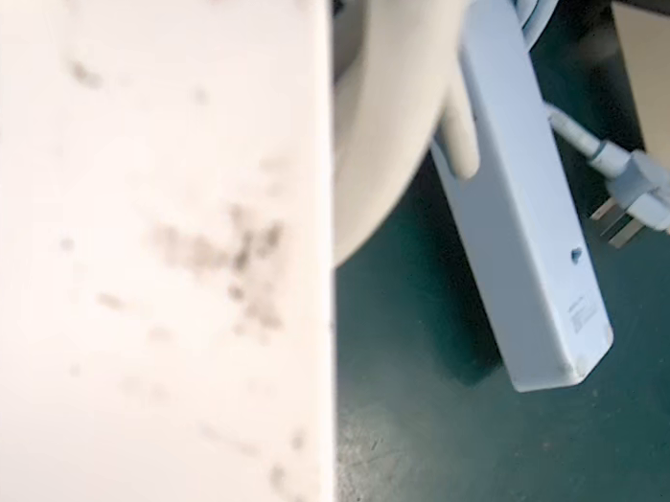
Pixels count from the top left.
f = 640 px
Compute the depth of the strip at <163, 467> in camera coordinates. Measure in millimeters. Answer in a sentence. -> The estimated depth of the strip at <163, 467> from the camera is 48 millimeters.
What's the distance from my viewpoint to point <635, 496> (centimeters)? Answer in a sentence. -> Point <635, 496> is at a depth of 37.4 centimeters.
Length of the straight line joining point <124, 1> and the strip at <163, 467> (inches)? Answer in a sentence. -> The actual distance between point <124, 1> and the strip at <163, 467> is close to 1.4 inches.
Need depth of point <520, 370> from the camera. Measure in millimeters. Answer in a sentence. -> The distance between the lens and point <520, 370> is 312 millimeters.
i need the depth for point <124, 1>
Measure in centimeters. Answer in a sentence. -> The distance between the lens and point <124, 1> is 5.4 centimeters.
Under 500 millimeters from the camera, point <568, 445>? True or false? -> True
